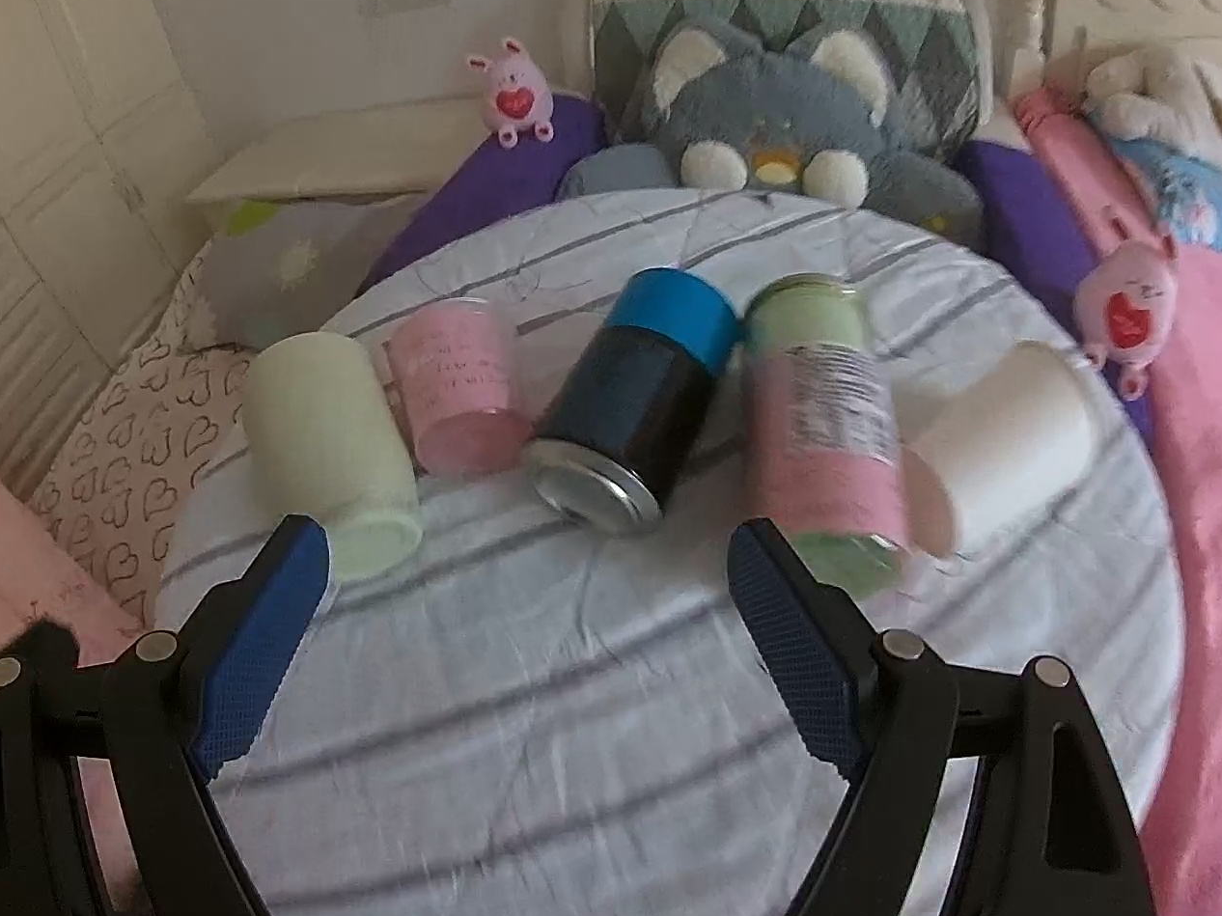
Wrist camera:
If you edit the photo so the pink cup seen at (460, 387) and the white cup seen at (1006, 446) trade places, would the white cup seen at (1006, 446) then be on the left or right of the pink cup seen at (460, 387)?
A) left B) right
Answer: A)
If we cropped this photo down to only its left half, would the green-and-pink bottle seen at (819, 429) still be in it?
A) yes B) no
Answer: B)
After a top-bottom mirror of this image, would the green-and-pink bottle seen at (819, 429) sit in the right or left half?
A) left B) right
Answer: B)
Tapping the blue cap seen at (676, 310) on its left side as the camera sees it: will that move the blue cap seen at (676, 310) away from the pink cup seen at (460, 387)?
A) no B) yes
Answer: B)
Which way should I push the white cup seen at (1006, 446) to get it farther from the pale green cup seen at (333, 442): left or right, from the camera's view?
A) right B) left
Answer: A)
If you average the pixel positions of the pale green cup seen at (333, 442) and the blue cap seen at (676, 310), is the result to the right or left of the blue cap seen at (676, 310)?
A) left B) right
Answer: A)
